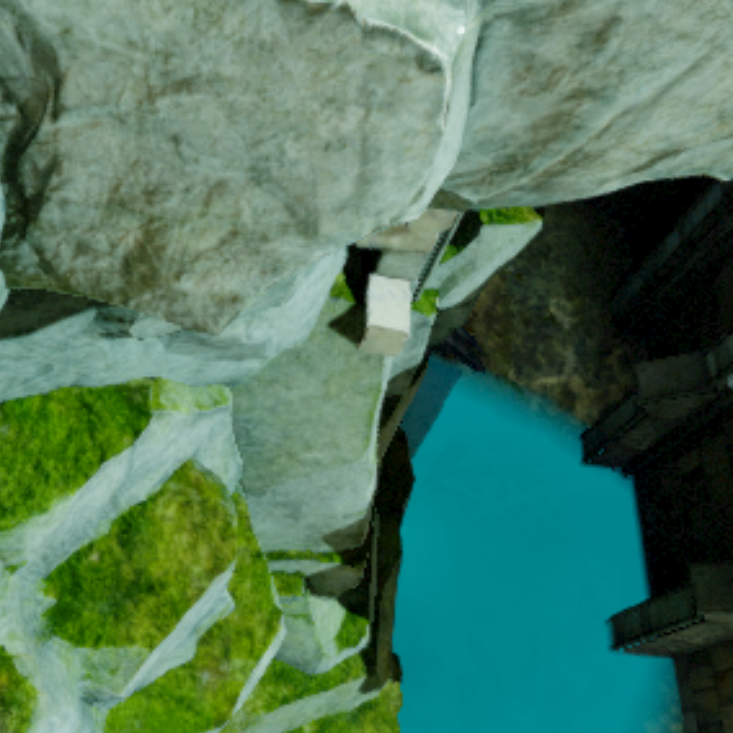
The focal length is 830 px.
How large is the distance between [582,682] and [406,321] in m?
10.3

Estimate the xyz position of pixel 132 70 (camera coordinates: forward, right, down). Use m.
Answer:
(2.60, -0.77, -0.97)

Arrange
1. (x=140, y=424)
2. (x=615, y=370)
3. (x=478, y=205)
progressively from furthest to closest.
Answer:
(x=615, y=370) > (x=140, y=424) > (x=478, y=205)

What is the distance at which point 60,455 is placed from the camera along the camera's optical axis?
5.27m

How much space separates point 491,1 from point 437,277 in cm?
565

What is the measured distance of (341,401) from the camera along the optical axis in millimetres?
7340

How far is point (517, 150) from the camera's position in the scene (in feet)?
10.7

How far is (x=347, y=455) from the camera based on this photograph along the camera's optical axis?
7762mm

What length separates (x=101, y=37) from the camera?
2.51m

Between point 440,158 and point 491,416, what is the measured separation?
1378 cm

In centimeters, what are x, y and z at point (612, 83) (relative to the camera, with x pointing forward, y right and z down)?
(295, 84, -99)

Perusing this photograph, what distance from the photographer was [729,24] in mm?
2754

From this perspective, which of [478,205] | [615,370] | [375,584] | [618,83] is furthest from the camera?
[615,370]

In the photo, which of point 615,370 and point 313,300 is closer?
point 313,300

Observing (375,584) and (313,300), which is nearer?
(313,300)

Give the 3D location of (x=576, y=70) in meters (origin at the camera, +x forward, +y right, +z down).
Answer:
(2.89, 0.70, -1.01)

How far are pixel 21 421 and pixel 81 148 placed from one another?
9.77 feet

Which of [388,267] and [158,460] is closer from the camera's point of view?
[158,460]

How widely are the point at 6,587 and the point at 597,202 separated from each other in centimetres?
1593

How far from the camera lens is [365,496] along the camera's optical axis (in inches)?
330

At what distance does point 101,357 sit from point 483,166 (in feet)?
10.0

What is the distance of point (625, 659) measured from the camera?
14.9 m

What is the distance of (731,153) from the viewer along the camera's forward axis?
136 inches
